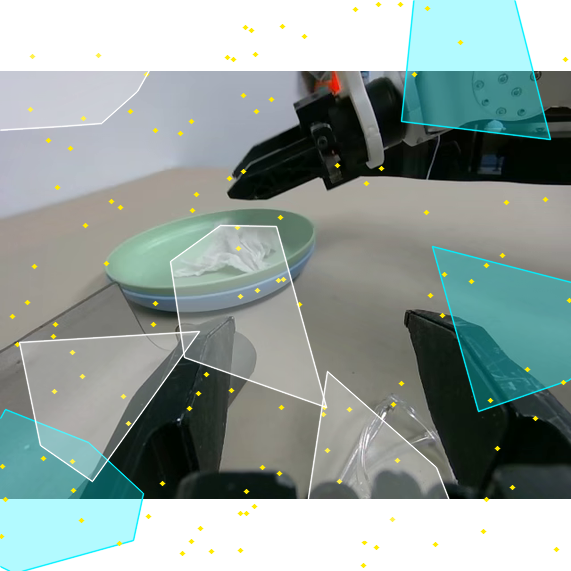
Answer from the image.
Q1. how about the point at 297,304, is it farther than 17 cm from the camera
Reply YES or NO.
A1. YES.

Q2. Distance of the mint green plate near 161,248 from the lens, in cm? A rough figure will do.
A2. 38 cm.

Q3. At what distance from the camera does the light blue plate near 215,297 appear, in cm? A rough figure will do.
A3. 27 cm.

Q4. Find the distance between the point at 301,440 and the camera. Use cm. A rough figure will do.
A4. 17 cm.

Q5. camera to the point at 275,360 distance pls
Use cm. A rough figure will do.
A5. 23 cm.

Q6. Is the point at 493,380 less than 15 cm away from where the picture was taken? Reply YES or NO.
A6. YES.

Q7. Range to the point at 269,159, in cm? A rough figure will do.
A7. 26 cm.

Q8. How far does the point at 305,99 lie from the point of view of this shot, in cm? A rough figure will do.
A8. 24 cm.

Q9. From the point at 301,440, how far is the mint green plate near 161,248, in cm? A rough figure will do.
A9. 27 cm.

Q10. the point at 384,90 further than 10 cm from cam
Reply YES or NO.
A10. YES.

